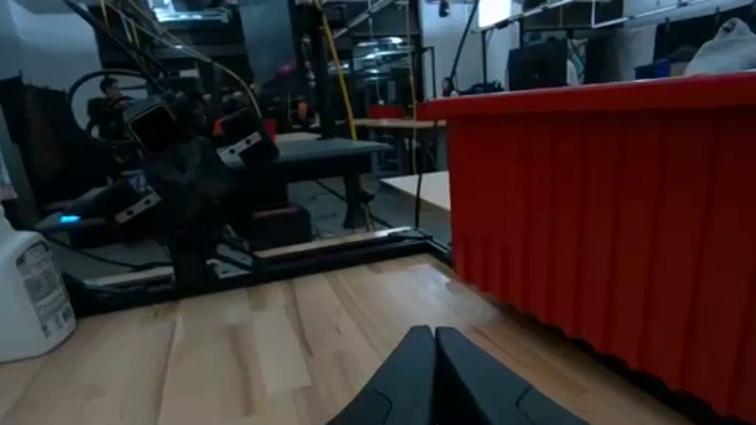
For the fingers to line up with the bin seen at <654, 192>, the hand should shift 6.3 in to the right.
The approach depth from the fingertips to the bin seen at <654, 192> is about 8.0 in.
